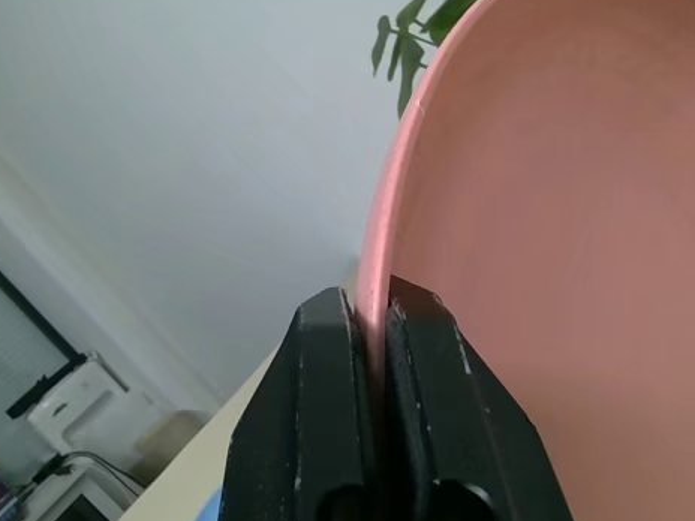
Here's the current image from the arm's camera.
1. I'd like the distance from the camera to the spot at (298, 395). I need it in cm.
Approximately 6.6 centimetres.
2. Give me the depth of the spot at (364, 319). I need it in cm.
The spot at (364, 319) sits about 8.3 centimetres away.
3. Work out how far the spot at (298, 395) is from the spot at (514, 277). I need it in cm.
My estimate is 8.2 centimetres.
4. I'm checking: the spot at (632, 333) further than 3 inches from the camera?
Yes
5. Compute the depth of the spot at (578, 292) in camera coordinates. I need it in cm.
14.7 centimetres.
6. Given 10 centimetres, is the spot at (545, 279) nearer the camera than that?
No
